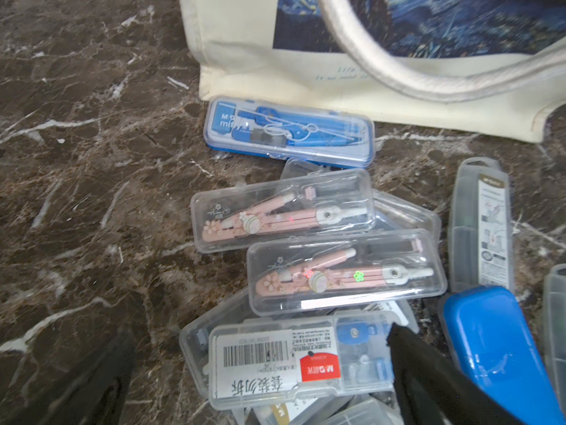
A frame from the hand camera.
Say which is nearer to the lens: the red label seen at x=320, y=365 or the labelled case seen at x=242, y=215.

The red label is closer to the camera.

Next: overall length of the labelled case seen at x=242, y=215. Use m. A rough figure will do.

I'd say 0.14 metres.

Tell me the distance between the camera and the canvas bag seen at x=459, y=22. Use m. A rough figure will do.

0.18 metres.

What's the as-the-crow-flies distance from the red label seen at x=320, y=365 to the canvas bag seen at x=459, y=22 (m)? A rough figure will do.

That's roughly 0.24 metres.

